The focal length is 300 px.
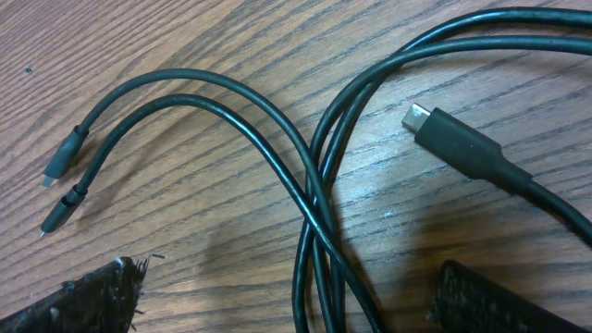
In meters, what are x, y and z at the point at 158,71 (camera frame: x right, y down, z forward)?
(-0.061, -0.042, 0.134)

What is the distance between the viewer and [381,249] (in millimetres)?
103

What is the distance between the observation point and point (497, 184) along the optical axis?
0.296ft

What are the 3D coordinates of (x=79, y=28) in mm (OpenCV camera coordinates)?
(-122, -78, 169)

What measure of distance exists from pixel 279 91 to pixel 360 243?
0.07 m

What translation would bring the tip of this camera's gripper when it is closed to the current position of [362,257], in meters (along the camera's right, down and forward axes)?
(0.024, -0.002, 0.010)

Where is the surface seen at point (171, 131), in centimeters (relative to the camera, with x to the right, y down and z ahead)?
(-5.7, -1.5, 14.0)

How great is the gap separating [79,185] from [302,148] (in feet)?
0.38

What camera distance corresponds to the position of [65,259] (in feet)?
0.53

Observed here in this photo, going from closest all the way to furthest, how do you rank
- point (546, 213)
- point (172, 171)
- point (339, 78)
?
1. point (546, 213)
2. point (339, 78)
3. point (172, 171)

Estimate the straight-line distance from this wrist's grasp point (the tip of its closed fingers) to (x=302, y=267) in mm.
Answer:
13

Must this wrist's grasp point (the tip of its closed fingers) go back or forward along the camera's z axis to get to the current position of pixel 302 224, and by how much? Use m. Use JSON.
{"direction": "forward", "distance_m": 0.019}

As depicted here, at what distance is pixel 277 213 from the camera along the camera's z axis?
0.387 ft

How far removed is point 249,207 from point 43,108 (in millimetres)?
150

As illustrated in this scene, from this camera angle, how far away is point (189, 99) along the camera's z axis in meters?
0.12

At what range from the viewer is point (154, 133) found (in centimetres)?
14.3

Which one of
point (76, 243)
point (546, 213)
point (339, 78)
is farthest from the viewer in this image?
point (76, 243)

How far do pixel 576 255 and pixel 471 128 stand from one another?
0.150ft

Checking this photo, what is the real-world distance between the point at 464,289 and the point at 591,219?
0.04m

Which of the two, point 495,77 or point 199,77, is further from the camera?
point 199,77

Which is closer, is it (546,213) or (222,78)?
(546,213)

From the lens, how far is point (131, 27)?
0.505ft

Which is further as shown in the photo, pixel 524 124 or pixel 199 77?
pixel 199 77

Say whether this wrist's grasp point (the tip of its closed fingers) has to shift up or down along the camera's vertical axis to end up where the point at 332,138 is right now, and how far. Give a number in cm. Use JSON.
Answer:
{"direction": "up", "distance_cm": 4.4}

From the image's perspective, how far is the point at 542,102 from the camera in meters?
0.09

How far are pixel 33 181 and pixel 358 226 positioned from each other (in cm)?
18.9

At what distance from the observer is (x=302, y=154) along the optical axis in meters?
0.11
